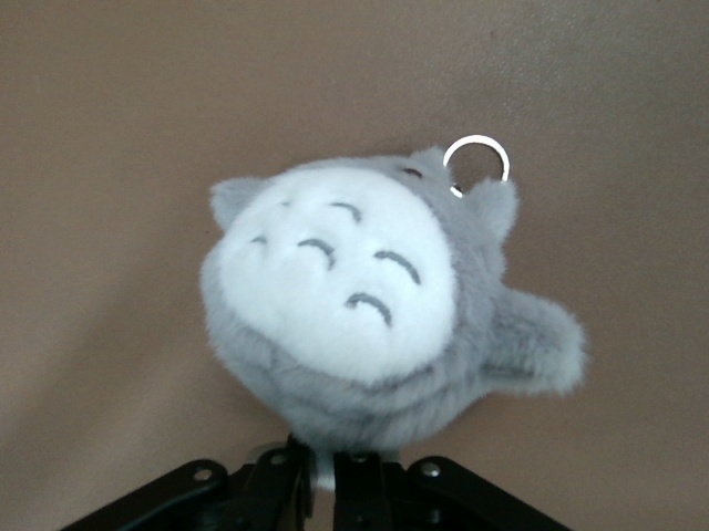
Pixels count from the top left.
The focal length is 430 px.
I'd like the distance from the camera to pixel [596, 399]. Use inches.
6.4 inches

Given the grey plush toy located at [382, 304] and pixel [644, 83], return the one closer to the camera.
The grey plush toy located at [382, 304]

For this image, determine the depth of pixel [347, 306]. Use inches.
4.2 inches

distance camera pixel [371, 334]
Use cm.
10.7 centimeters

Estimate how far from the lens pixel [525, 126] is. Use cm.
16.1 centimeters

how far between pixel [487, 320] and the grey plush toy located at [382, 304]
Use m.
0.032 meters

